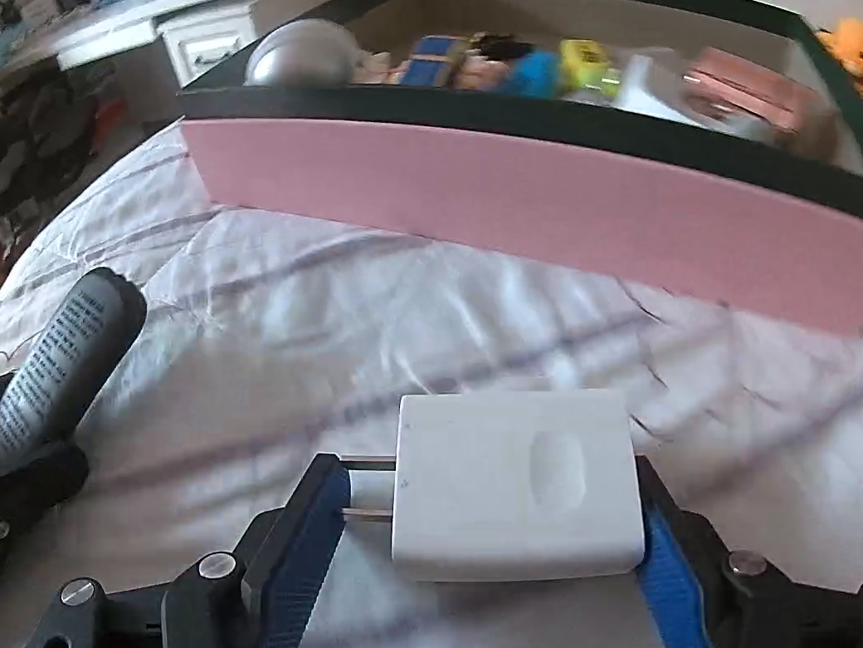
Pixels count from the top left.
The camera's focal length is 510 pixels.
Prompt: Before I pick it up, is the white charger block seen at (x=509, y=484) wider than 0.9 inches?
Response: Yes

Prompt: What is the distance between the white charger block seen at (x=509, y=484) and the yellow plush seen at (x=859, y=46), measured point to point? (in inches)
Response: 45.5 inches

